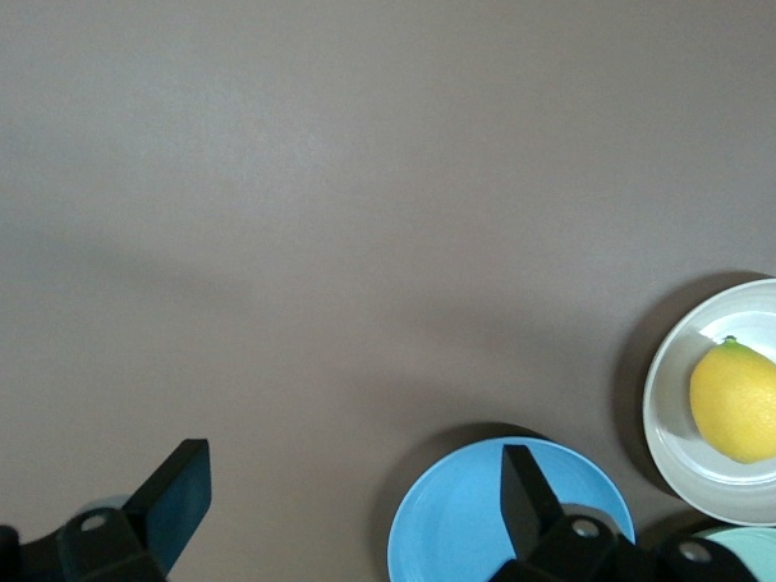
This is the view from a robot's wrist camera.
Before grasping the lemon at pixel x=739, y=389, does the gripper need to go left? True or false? false
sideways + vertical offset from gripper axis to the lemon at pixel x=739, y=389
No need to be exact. 0.26 m right / 0.03 m down
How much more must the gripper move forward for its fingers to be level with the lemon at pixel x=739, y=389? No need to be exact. about 0.19 m
